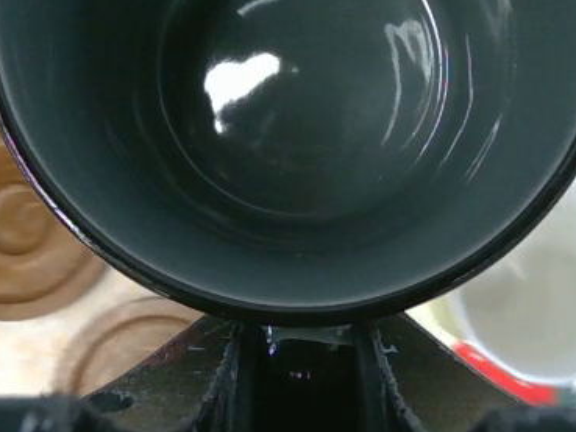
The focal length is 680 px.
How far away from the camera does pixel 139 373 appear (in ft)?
0.274

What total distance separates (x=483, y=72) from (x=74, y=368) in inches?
11.83

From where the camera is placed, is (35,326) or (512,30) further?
(35,326)

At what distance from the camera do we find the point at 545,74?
10.6cm

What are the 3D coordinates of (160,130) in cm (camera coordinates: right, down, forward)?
(-2.6, -1.8, 14.2)

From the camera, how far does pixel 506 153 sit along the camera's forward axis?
0.111m

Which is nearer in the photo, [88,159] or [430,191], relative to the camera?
[88,159]

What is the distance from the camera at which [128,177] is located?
0.120 m

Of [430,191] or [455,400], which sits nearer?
[455,400]

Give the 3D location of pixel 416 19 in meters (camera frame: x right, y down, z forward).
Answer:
(0.029, -0.044, 0.148)

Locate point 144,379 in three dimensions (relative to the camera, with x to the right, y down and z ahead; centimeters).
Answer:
(-1.6, 1.9, 8.0)

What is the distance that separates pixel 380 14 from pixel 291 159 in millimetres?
39

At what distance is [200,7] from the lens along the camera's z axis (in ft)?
0.472

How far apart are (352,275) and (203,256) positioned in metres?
0.024

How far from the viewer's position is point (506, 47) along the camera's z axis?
0.119 meters

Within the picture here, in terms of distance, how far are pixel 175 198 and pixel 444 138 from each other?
2.25 inches

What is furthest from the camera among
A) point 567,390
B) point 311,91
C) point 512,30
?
point 567,390

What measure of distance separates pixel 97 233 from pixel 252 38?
0.071 metres

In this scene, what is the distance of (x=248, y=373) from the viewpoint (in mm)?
85

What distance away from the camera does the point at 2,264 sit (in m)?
0.369

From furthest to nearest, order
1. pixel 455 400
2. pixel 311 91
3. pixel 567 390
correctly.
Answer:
1. pixel 567 390
2. pixel 311 91
3. pixel 455 400

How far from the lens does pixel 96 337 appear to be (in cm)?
36.6

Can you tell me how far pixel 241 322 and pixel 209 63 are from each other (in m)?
0.073
